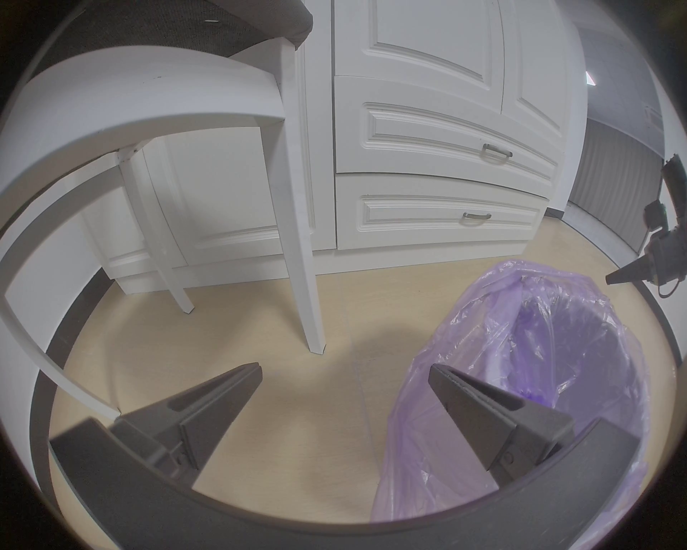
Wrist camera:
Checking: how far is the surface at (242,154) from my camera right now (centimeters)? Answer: 28.3 centimeters
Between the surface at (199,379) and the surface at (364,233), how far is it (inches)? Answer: 18.9 inches
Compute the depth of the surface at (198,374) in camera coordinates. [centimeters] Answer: 28.1 centimeters
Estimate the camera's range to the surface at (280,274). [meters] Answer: 0.492 meters
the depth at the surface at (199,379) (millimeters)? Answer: 274 millimeters
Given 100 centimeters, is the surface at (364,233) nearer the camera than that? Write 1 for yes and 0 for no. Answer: 1
